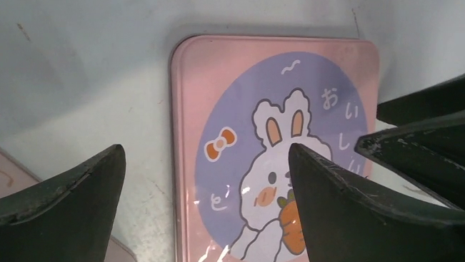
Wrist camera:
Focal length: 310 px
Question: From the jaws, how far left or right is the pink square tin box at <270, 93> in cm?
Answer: For the pink square tin box at <270, 93>: 4.5 centimetres to the right.

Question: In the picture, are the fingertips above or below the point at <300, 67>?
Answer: In the picture, the fingertips are below the point at <300, 67>.

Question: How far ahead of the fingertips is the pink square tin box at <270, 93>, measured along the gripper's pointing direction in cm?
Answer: 6.8 centimetres in the pointing direction.

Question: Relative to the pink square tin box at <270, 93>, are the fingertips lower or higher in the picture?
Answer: In the picture, the fingertips appear lower than the pink square tin box at <270, 93>.

